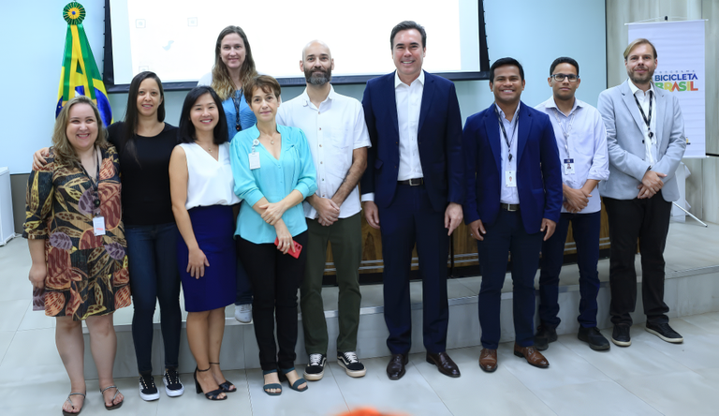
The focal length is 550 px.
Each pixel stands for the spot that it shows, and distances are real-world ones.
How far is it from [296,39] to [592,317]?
4.14 meters

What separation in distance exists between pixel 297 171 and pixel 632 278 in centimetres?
202

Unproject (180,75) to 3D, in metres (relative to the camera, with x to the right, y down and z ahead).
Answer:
(-1.86, -1.37, 5.70)

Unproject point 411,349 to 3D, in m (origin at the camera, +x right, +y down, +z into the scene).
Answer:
(0.29, 0.79, 3.06)

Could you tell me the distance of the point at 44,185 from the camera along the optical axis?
2.26 metres

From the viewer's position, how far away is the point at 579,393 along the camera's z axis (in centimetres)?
254

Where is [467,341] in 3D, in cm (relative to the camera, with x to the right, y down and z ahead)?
(62, 76, 314)

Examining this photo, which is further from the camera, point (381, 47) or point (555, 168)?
point (381, 47)

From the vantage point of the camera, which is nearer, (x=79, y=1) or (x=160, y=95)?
(x=160, y=95)

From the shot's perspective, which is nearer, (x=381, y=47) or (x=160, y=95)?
(x=160, y=95)

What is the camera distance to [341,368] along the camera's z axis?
2.87 meters

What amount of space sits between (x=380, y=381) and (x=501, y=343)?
2.80ft

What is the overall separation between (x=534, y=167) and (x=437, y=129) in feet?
1.70

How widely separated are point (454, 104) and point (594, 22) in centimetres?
474

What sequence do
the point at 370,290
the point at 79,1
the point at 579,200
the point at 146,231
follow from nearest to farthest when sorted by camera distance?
the point at 146,231
the point at 579,200
the point at 370,290
the point at 79,1

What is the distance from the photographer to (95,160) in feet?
7.85

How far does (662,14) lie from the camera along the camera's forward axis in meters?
5.70

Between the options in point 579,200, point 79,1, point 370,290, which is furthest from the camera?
point 79,1

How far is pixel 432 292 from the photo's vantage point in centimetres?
275

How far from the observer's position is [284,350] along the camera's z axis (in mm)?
2654

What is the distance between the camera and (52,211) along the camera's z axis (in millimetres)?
2314

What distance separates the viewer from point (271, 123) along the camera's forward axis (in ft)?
8.19

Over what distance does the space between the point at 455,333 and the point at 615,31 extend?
487cm
